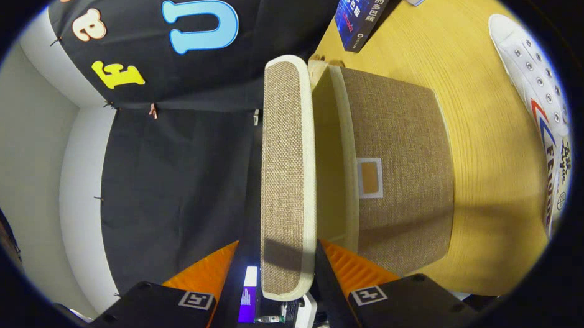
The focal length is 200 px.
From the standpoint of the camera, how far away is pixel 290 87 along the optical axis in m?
0.135

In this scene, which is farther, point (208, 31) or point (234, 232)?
point (234, 232)

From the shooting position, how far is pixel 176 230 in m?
1.027

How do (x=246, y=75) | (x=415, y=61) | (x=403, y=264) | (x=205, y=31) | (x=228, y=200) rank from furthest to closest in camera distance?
(x=228, y=200), (x=246, y=75), (x=205, y=31), (x=415, y=61), (x=403, y=264)

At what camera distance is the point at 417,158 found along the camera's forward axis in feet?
0.629

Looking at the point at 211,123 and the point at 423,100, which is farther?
the point at 211,123

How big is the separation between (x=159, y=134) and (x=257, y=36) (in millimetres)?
966

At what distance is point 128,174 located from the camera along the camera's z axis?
105.3cm

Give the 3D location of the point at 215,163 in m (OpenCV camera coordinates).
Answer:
(-0.459, -0.001, 1.170)

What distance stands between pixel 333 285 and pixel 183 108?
4.784 feet

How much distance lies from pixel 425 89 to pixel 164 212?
1344mm

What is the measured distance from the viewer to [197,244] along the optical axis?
1.032m

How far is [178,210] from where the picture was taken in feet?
3.488

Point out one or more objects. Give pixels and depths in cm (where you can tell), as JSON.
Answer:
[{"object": "storage box", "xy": [404, 176], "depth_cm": 18.3}, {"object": "raised lid", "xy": [287, 176], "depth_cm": 13.0}, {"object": "dark blue book", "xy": [359, 7]}]

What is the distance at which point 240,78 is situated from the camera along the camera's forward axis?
1.010 m

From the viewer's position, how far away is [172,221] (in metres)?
1.037

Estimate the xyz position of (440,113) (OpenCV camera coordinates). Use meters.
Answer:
(0.208, -0.077, 0.221)

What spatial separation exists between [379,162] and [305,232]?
0.108m
